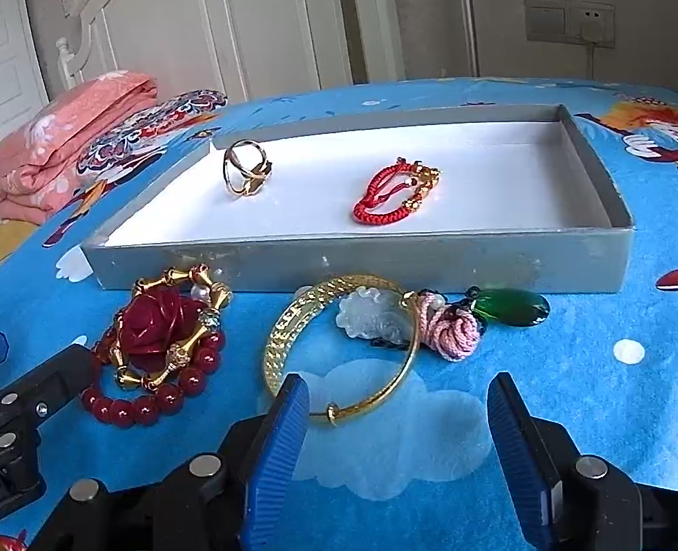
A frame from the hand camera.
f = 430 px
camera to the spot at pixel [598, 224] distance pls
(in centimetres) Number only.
17.6
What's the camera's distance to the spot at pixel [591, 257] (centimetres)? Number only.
14.5
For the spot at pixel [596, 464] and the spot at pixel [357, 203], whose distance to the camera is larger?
spot at pixel [357, 203]
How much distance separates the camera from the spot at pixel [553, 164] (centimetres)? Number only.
24.8
